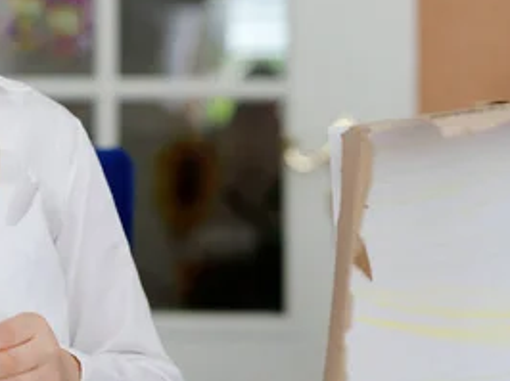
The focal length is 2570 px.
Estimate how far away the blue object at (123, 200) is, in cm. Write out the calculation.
Edges: (98, 147), (133, 246)
Real size ≈ 10.3 cm
Size in pixels = sqrt((133 - 98)^2 + (246 - 147)^2) = 105 px
Distance = focal length * real size / size in pixels = 2570 * 10.3 / 105 = 252.1 cm
